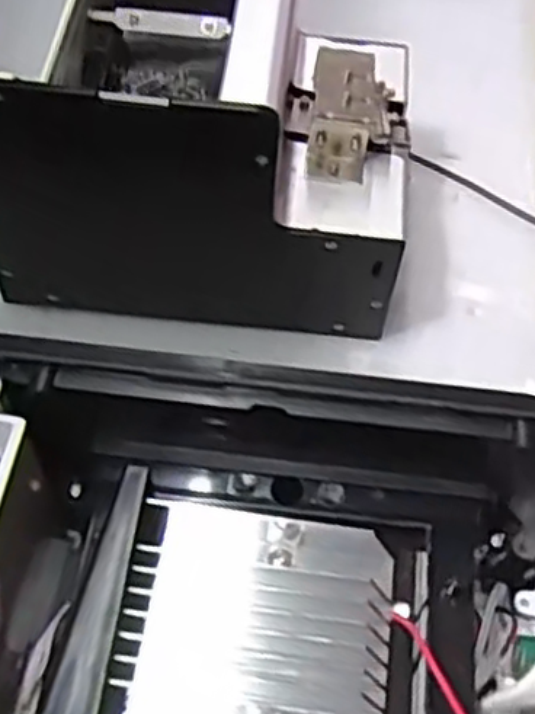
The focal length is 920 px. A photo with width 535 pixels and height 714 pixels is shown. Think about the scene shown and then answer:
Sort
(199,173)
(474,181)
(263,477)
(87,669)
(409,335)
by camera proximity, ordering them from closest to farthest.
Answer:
1. (87,669)
2. (263,477)
3. (199,173)
4. (409,335)
5. (474,181)

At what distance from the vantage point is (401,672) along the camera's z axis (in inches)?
10.60

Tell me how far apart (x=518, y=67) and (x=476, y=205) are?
0.12 meters

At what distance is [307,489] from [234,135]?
0.13 meters

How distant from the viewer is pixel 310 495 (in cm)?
29.6

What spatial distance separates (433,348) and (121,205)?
162 mm

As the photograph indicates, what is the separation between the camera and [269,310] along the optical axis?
424mm

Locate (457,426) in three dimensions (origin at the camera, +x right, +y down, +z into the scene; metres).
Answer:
(0.054, 0.020, 0.261)

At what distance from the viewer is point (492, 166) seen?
49.0 cm

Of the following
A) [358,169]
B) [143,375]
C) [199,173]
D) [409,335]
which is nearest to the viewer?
[143,375]

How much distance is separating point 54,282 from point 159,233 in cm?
6.7

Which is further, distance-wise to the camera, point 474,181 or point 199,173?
point 474,181

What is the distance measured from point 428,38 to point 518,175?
11.4 cm

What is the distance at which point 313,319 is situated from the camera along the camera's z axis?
0.43 metres

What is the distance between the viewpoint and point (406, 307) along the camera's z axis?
0.44 meters

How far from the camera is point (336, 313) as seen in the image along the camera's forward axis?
16.54 inches

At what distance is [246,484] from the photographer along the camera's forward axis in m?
0.30

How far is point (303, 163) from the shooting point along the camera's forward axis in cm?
39.1

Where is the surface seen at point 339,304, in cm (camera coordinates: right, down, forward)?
(3.3, -2.4, 41.5)

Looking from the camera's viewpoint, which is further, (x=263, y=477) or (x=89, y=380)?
(x=263, y=477)

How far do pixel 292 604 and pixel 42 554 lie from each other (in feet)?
0.41

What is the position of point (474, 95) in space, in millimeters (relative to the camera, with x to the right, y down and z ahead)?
(119, -151, 518)

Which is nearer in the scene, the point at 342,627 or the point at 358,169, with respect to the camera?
the point at 342,627
